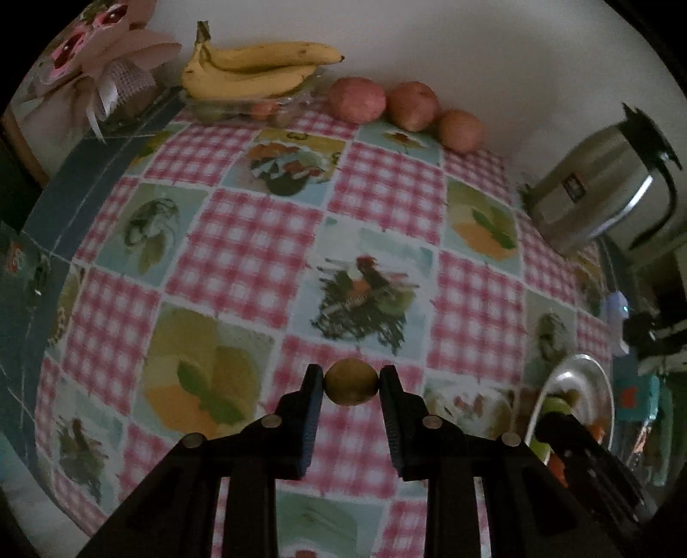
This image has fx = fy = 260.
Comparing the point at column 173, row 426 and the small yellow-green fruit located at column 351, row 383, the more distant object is the point at column 173, row 426.
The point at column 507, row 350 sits 24.0 cm from the camera.
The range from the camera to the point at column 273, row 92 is 23.4 cm.
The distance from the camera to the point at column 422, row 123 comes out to 29.6 cm.
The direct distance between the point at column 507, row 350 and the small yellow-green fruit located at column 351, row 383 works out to 21.3 cm.
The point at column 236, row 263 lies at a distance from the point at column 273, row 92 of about 21.7 cm.
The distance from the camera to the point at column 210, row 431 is 17.4 cm.
